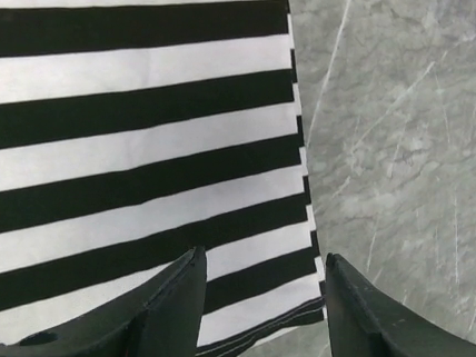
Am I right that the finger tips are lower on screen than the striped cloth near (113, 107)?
yes
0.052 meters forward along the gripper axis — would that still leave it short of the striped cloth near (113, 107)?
yes
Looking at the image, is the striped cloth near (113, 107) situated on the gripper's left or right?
left
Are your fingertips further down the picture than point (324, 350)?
no
